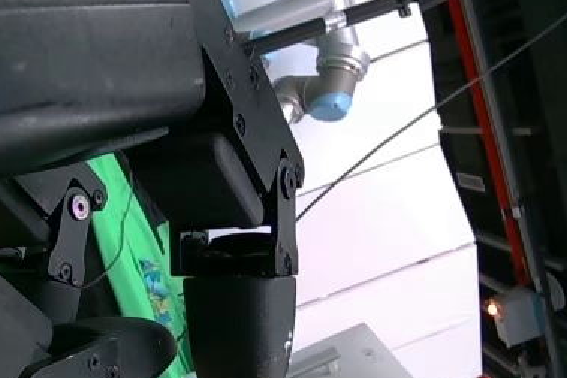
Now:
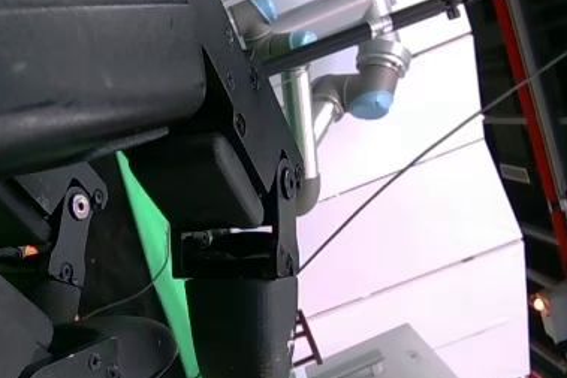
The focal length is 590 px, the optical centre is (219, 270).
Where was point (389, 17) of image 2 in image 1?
[343, 12]
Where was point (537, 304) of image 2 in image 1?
[491, 309]
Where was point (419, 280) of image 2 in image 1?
[376, 281]
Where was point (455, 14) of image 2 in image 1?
[407, 12]
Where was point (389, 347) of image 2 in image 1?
[345, 345]
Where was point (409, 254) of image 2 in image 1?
[366, 256]
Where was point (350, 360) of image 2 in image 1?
[307, 358]
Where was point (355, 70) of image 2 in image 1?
[315, 72]
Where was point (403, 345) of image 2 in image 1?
[358, 344]
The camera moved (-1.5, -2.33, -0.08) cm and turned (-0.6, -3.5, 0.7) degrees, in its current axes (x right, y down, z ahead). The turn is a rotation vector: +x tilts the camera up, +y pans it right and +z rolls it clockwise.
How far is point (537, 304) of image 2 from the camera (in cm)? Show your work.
Same point in image 1: (491, 309)
Lens distortion: small
With the camera's turn undone = (491, 309) rotated by (0.6, 3.5, -0.7) degrees = (536, 300)
Shift in y = 300 - 304 = -4 px, too small to triangulate
Depth by eye: about 409.6 cm
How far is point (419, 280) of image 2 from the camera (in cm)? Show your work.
Same point in image 1: (376, 281)
Lens distortion: small
With the camera's turn undone = (376, 281) rotated by (0.6, 3.5, -0.7) degrees = (415, 273)
Shift in y = 273 - 280 = -7 px, too small to triangulate
Depth by eye: about 209.5 cm
